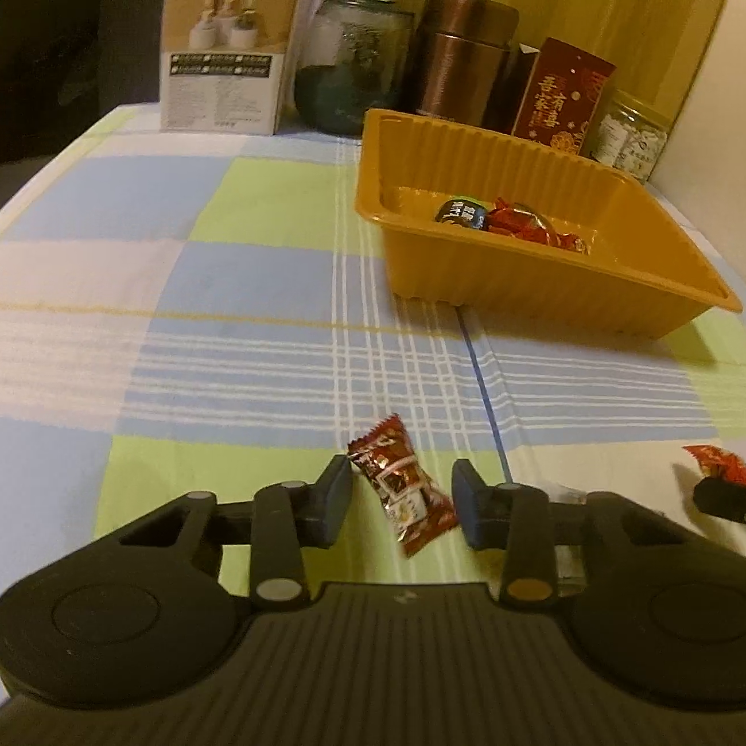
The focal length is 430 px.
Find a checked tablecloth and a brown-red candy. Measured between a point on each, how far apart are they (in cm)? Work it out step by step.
Checked tablecloth: pixel (186, 344), depth ≈ 19.4 cm
Brown-red candy: pixel (401, 488), depth ≈ 16.3 cm
Gap in the image plane ≈ 12.2 cm
Depth gap = 19.4 − 16.3 = 3.1 cm
Straight-line distance = √(gap in the image plane² + depth gap²) = √(12.2² + 3.1²) = 12.6 cm
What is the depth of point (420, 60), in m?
0.392
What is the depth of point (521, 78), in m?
0.420
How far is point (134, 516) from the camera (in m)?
0.133
